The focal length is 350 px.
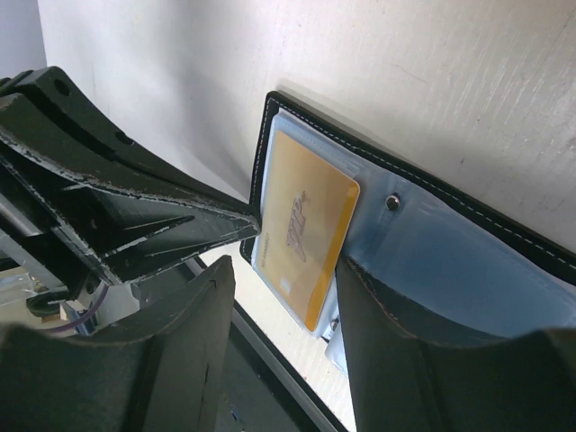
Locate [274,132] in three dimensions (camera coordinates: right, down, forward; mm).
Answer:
(-7, -41, 163)

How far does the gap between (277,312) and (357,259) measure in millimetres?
85

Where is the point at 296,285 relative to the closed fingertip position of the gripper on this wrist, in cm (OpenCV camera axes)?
(0.5, 1.5, 2.6)

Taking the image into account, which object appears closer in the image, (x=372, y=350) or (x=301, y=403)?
(x=372, y=350)

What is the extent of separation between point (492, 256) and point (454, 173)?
0.029 metres

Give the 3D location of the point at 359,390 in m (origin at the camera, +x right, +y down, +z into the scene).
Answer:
(0.021, 0.050, 0.102)

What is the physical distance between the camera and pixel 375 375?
0.275 ft

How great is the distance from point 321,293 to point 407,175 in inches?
2.73

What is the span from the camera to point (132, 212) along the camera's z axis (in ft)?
0.556

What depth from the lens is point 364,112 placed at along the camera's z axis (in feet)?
0.440

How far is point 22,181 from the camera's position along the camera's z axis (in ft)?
0.442

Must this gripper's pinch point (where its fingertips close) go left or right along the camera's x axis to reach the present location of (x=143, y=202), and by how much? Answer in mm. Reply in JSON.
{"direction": "left", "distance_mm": 67}

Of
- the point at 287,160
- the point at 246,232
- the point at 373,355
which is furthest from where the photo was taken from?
the point at 246,232

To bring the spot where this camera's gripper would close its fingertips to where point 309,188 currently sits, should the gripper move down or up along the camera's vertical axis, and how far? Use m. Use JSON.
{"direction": "up", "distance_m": 0.032}

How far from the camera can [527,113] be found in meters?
0.096

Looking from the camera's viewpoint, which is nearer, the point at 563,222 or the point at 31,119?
the point at 563,222

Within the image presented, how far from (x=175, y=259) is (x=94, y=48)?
0.273 metres

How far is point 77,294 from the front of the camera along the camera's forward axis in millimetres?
170

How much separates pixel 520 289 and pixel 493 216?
0.022m

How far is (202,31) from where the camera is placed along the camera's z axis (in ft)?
0.657

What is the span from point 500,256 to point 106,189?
0.483 ft

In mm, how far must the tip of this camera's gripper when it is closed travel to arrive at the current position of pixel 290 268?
28

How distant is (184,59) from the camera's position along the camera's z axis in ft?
0.725

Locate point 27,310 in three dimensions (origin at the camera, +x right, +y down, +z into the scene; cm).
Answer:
(-185.0, 63.9, 245.8)

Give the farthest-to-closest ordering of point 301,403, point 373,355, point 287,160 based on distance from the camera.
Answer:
point 301,403, point 287,160, point 373,355

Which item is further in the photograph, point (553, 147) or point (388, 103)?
point (388, 103)

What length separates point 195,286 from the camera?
0.347 feet
